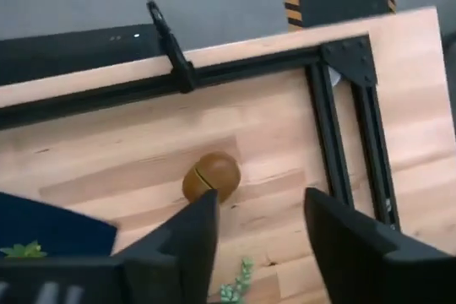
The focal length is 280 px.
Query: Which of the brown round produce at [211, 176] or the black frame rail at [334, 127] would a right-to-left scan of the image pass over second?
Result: the brown round produce
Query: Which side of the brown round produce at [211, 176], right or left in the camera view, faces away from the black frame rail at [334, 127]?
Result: left
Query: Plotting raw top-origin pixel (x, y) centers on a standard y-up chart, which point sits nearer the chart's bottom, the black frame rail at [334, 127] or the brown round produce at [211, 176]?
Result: the black frame rail
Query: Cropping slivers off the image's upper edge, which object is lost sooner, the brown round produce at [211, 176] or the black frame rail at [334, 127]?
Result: the black frame rail
